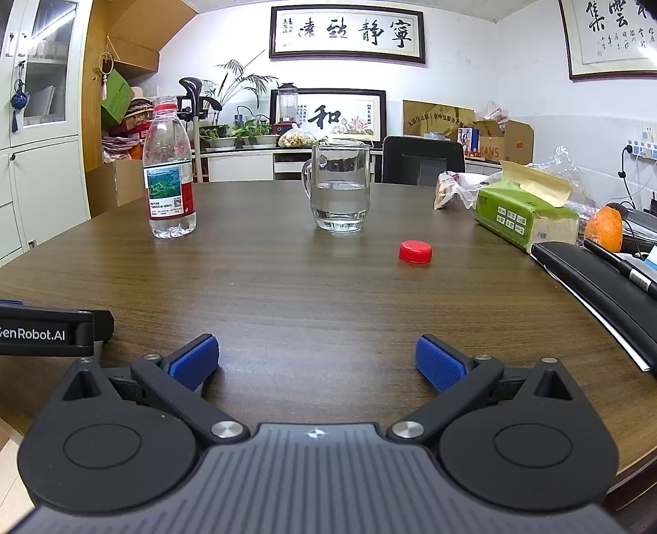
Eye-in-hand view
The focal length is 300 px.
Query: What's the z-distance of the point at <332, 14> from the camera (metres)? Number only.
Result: 1.61
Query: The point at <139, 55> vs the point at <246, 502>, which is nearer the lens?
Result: point at <246, 502>
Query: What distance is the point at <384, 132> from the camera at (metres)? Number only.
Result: 1.93
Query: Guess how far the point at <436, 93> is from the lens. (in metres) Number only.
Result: 1.80
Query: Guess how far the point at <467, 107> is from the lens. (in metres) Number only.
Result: 1.81
